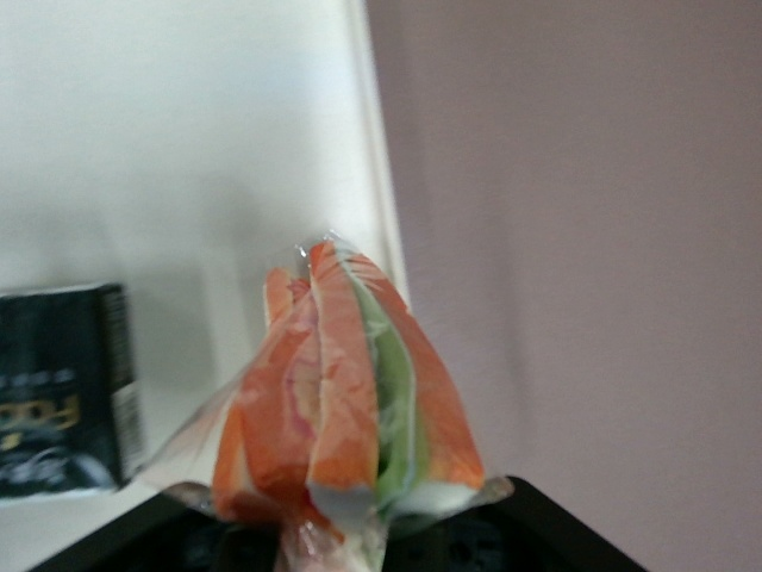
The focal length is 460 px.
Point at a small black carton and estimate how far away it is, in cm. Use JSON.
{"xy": [69, 410], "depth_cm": 15.5}
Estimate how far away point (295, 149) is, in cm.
19.1
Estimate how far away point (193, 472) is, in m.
0.09
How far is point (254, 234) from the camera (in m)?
0.19
